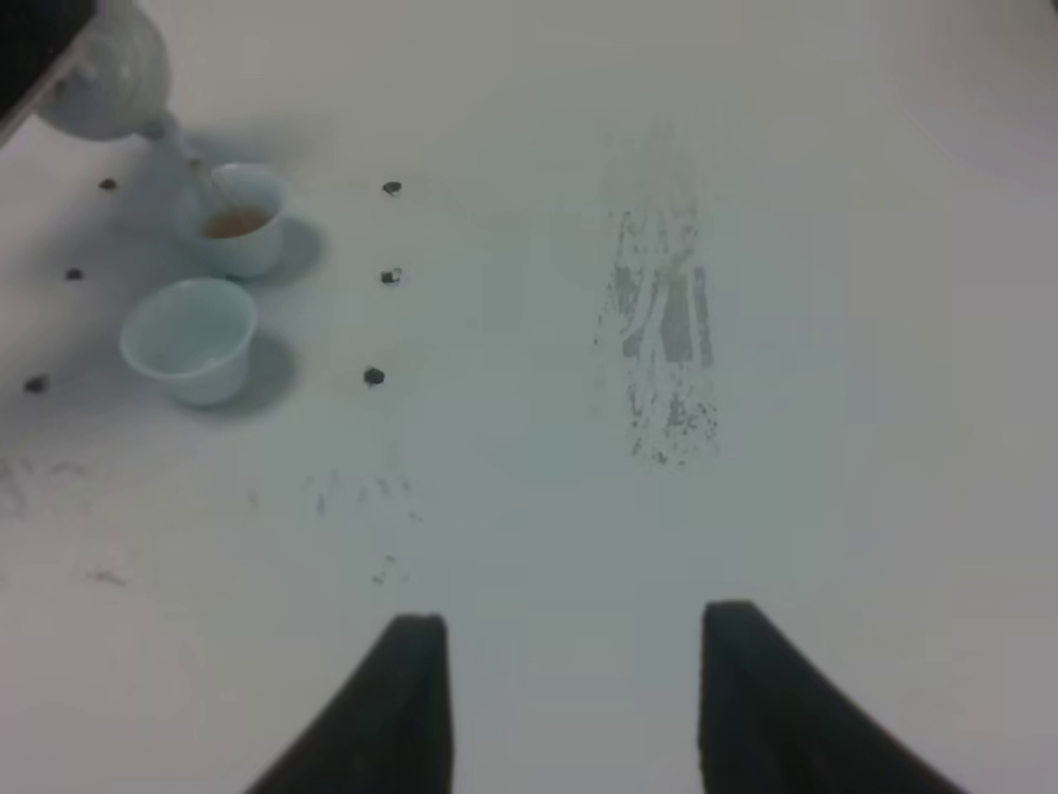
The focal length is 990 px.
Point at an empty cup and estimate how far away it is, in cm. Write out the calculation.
Location: (185, 339)
Edge pixels: (123, 326), (250, 351)
Span in the image = √((250 - 123)² + (351 - 326)²) = 129 px
Actual span ≈ 5.7 cm
Depth = focal length × actual span / span in the image = 990 × 5.7 / 129 = 43.7 cm
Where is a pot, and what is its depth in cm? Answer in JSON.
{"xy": [108, 73], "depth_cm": 47.0}
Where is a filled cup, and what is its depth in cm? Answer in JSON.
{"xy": [242, 220], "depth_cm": 50.5}
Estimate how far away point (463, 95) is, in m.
0.624
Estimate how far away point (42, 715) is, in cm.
38.2
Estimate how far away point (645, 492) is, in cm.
43.5
